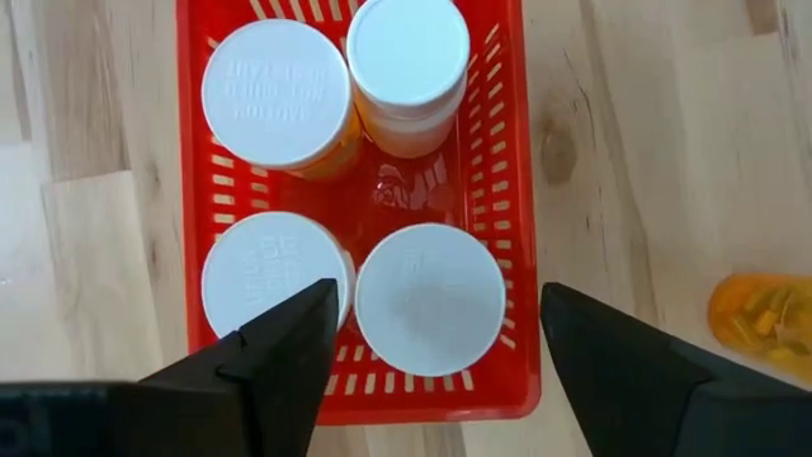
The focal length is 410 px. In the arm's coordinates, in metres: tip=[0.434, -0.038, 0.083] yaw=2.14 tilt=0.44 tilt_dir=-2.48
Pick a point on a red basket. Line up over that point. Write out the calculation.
Red basket: at (515, 191)
Where the gripper would land: (445, 301)
Gap right in the picture ≈ 0.024 m
Gap up in the picture ≈ 0.034 m
Picture right, in the arm's axes = (cos(yaw), sin(yaw)) = (cos(2.14), sin(2.14)) = (-0.539, 0.842)
Picture up, in the arm's axes = (-sin(yaw), cos(yaw)) = (-0.842, -0.539)
Move = gap right × picture right + gap up × picture up = 0.024 × (-0.539, 0.842) + 0.034 × (-0.842, -0.539) = (-0.042, 0.002) m
Goal = tip + move = (0.434, -0.038) + (-0.042, 0.002) = (0.392, -0.036) m
Length of the move = √((-0.042)² + 0.002²) = 0.042 m
Lined up already (within 0.02 m)? 0.042 ≥ 0.02, so no
